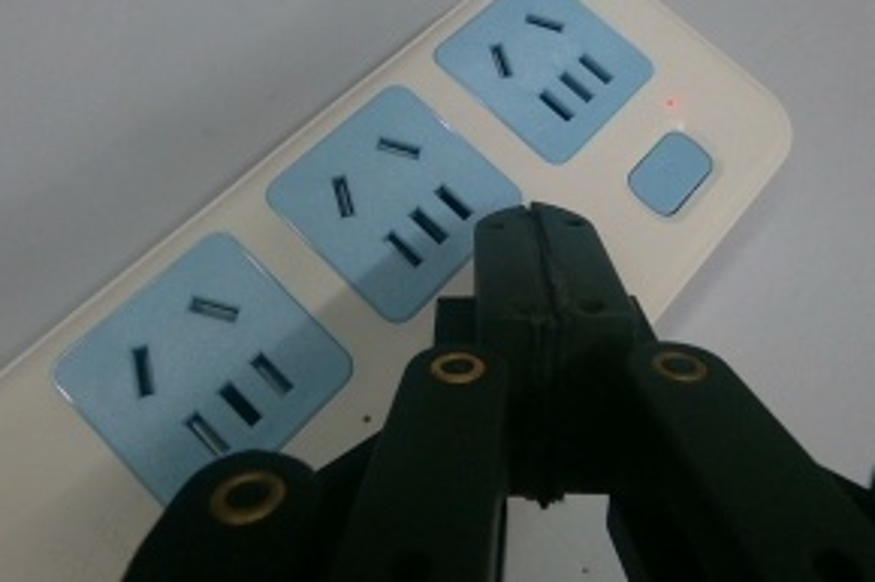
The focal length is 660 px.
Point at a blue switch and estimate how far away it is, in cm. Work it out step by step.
Position in the image: (668, 173)
Endpoints: (650, 152), (692, 194)
Span in pixels = √((692 − 650)² + (194 − 152)²) = 59 px
Real span ≈ 1.1 cm
Depth = focal length × real span ÷ span in pixels = 660 × 1.1 ÷ 59 = 12.3 cm
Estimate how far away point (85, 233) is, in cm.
13.7
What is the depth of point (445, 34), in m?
0.13
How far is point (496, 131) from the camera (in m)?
0.12
